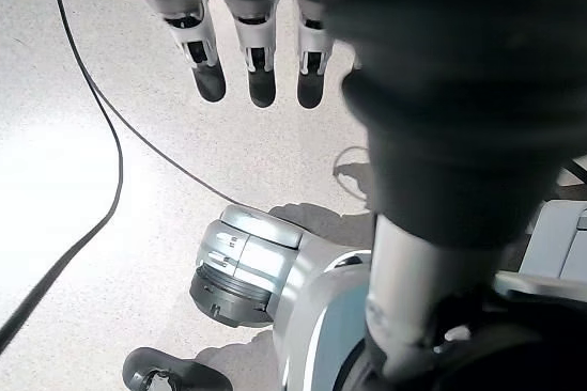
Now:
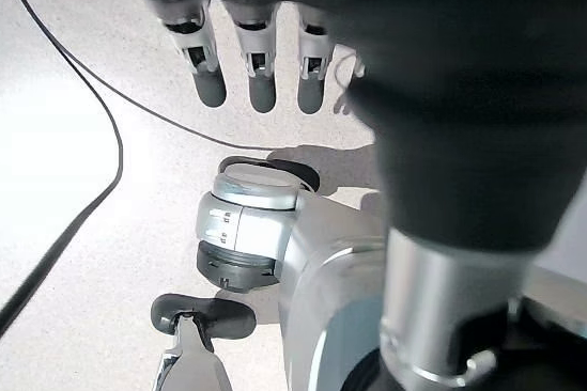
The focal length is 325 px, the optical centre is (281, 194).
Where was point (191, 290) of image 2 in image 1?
[170, 347]
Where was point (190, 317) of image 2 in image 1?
[165, 378]
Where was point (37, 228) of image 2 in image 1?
[28, 257]
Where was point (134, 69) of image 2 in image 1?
[159, 119]
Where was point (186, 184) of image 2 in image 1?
[186, 231]
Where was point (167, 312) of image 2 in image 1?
[141, 368]
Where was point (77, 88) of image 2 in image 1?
[103, 128]
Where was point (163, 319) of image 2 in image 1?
[135, 376]
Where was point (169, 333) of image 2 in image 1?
out of view
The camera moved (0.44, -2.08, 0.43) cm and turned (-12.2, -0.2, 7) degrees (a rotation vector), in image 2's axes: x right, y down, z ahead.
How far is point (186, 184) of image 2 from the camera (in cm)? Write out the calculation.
Match in image 1: (186, 231)
Lens distortion: small
Corrected for the turn = (186, 231) rotated by (12.2, 0.2, -7) degrees = (189, 173)
Parallax in y = 173 - 184 = -11 px
Pixels from centre = 173 - 194 = -21 px
Depth = (focal length × move down - pixels from centre × move ahead) / parallax = (325 × (-2.08) - (-21) × 0.43) / (-11) = (-676 - (-9.03)) / (-11) = -666.97 / (-11) = 60.6 cm
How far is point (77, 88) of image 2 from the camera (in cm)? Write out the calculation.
Match in image 1: (103, 128)
Lens distortion: small
Corrected for the turn = (103, 128) rotated by (12.2, 0.2, -7) degrees = (82, 76)
Parallax in y = 76 - 88 = -12 px
Pixels from centre = 76 - 194 = -118 px
Depth = (focal length × move down - pixels from centre × move ahead) / parallax = (325 × (-2.08) - (-118) × 0.43) / (-12) = (-676 - (-50.74)) / (-12) = -625.26 / (-12) = 52.1 cm
